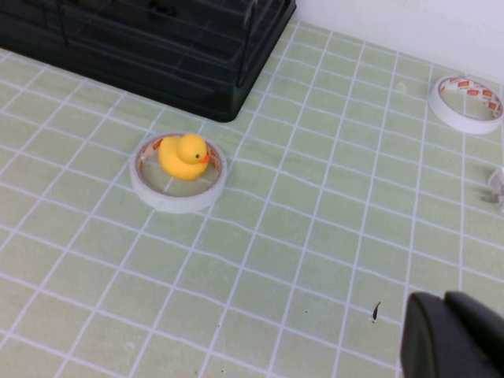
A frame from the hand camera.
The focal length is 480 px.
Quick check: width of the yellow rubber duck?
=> approximately 0.049 m
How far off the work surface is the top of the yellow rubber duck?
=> approximately 0.041 m
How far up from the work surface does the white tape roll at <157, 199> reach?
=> approximately 0.018 m
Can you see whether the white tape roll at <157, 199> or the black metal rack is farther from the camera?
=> the black metal rack
